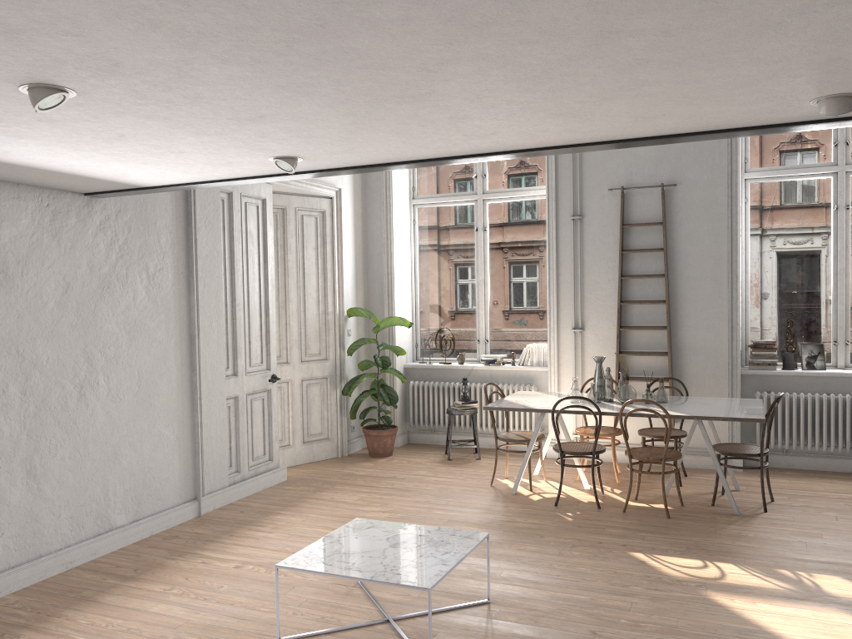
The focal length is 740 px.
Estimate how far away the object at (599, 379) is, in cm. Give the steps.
Edge pixels: (598, 355), (599, 401)
Actual span ≈ 41.1 cm
Span in the image = √((599 − 598)² + (401 − 355)²) = 46 px
Distance from the camera = focal length × actual span ÷ span in the image = 740 × 41.1 ÷ 46 = 661.2 cm
